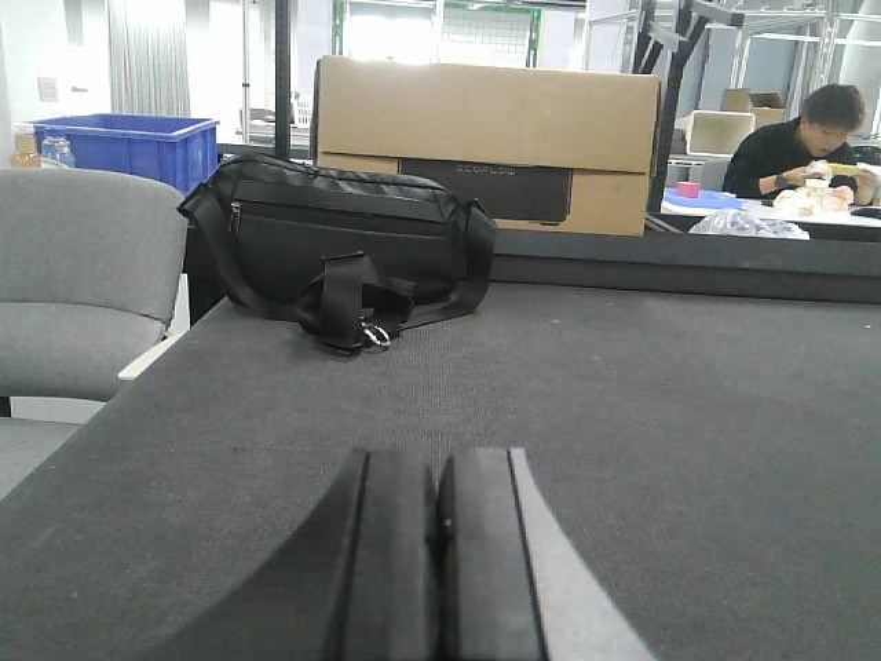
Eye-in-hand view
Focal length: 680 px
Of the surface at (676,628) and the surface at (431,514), the surface at (676,628) is lower.
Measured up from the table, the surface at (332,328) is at 2.7 cm.
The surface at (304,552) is 18.5 cm above the table.
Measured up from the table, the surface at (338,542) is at 18.6 cm.
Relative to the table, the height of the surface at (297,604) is 18.6 cm.
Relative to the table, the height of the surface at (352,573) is 18.6 cm.
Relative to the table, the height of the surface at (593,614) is 18.7 cm.
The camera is 23.9 cm above the table.
